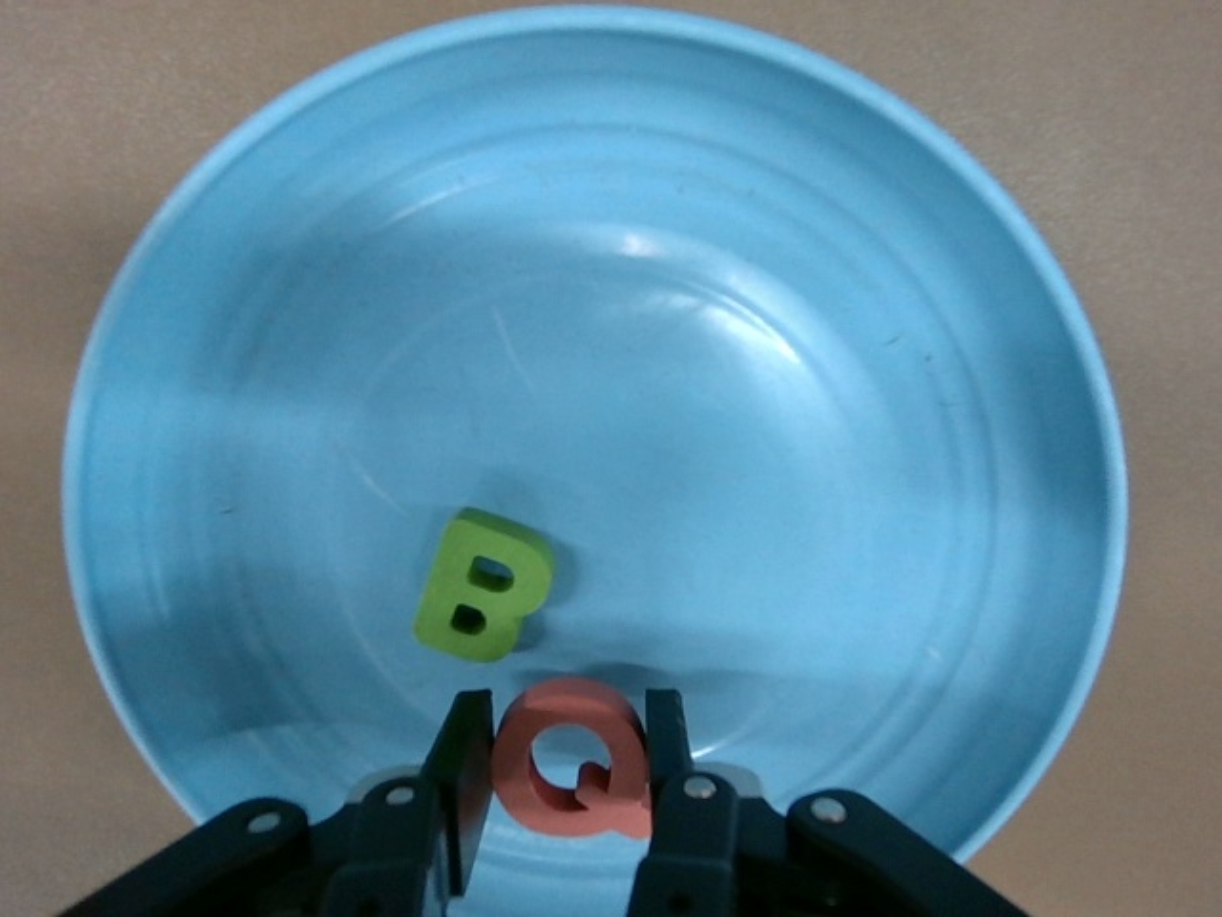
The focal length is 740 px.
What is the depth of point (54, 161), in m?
0.147
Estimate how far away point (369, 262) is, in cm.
14.1
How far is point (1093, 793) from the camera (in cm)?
17.7
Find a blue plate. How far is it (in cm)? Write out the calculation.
Position in the image: (228, 344)
Edge pixels: (73, 395), (1123, 453)
Span in pixels = sqrt((1123 - 73)**2 + (453 - 395)**2) = 1052 px
Real span ~ 18.3 cm
Depth = focal length * real span / span in pixels = 740 * 18.3 / 1052 = 12.9 cm
